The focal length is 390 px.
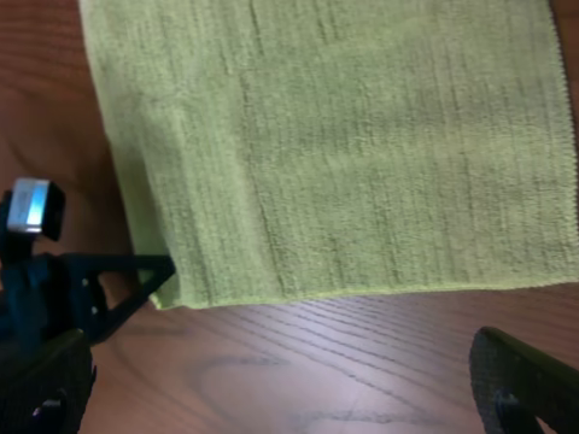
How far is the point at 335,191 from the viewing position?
24.6 cm

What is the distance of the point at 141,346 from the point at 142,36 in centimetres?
26.0

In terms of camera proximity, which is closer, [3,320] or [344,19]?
[344,19]

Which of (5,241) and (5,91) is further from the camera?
(5,91)

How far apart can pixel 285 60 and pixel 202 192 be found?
0.364ft

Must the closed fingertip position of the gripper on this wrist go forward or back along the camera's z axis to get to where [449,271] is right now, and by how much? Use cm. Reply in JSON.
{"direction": "forward", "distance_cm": 13.0}

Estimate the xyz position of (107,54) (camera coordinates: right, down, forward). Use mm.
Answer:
(-147, -132, 309)

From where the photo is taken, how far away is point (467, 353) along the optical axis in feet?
0.75

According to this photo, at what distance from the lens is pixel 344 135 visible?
0.782 feet

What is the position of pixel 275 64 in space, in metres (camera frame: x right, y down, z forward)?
(-0.009, -0.098, 0.250)

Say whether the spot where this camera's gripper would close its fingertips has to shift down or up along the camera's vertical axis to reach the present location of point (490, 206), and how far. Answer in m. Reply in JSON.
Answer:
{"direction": "up", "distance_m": 0.040}

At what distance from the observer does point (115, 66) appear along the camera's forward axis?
307 millimetres

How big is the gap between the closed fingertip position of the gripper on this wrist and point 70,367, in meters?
0.05

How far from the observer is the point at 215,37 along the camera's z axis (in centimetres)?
26.5

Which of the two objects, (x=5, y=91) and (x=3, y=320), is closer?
(x=3, y=320)

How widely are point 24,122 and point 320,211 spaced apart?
12.32 inches

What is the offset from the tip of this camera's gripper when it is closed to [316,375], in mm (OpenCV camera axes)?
(23, 76, 179)

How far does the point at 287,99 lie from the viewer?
25.0 centimetres

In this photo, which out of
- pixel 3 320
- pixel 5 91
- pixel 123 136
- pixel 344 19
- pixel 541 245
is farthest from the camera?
pixel 5 91

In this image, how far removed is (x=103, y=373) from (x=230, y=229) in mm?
221

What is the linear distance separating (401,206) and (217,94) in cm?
14.6

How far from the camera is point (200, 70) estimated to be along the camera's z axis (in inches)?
10.79

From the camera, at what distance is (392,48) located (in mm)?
219

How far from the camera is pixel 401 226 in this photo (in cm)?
23.2

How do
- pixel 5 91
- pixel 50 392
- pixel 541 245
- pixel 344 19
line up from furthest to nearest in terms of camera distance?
pixel 5 91 > pixel 344 19 > pixel 541 245 > pixel 50 392

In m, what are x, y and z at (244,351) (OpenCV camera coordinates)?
(-0.035, 0.102, 0.297)

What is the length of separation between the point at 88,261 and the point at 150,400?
0.518 ft
